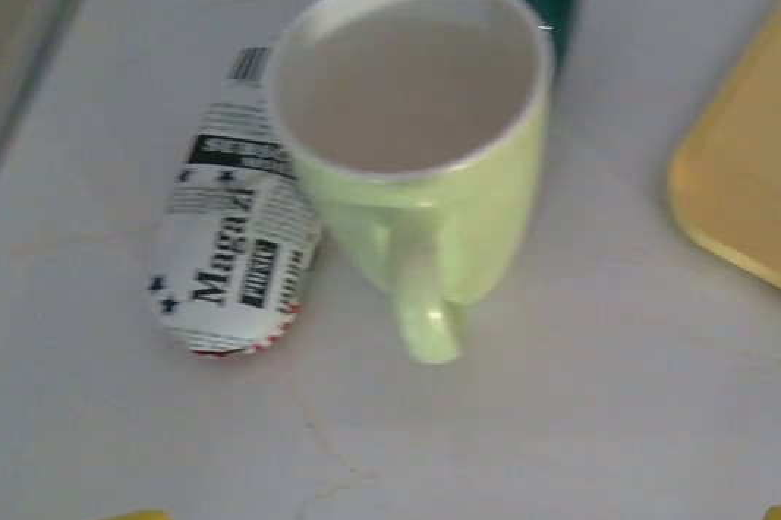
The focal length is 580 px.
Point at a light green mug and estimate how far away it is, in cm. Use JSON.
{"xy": [408, 84], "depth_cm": 18.7}
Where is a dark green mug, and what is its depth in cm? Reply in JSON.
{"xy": [554, 13], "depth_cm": 23.0}
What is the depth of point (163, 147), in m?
0.296
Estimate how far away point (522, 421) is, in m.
0.221
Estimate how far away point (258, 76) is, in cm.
25.7
